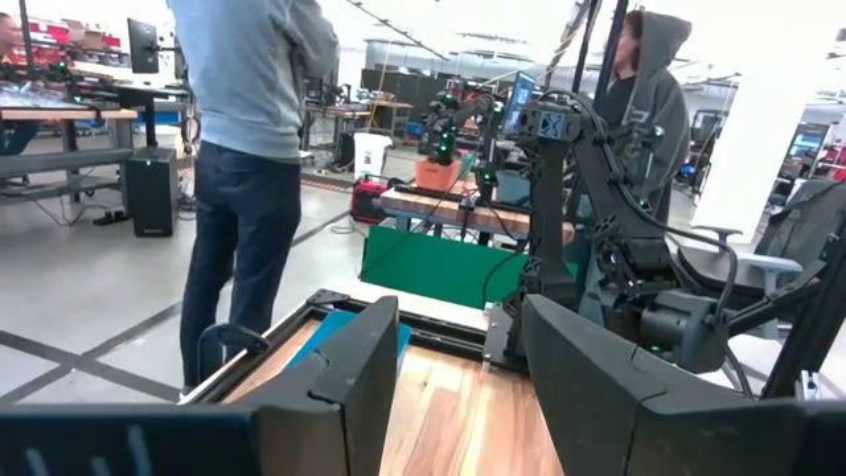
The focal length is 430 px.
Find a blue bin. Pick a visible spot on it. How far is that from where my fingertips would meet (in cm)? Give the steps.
Where the fingertips would meet: at (465, 316), depth ≈ 11.0 cm
Blue bin: at (512, 191), depth ≈ 184.9 cm
Ahead = object depth - fingertip depth = 184.9 - 11.0 = 173.9 cm
Right of the fingertips ≈ 36.3 cm
Down from the fingertips ≈ -23.6 cm
Distance = √(ahead² + right² + down²) = √(173.9² + 36.3² + (-23.6)²) = 179.2 cm
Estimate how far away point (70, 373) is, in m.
1.78
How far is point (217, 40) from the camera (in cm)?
110.7
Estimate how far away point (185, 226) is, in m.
3.55
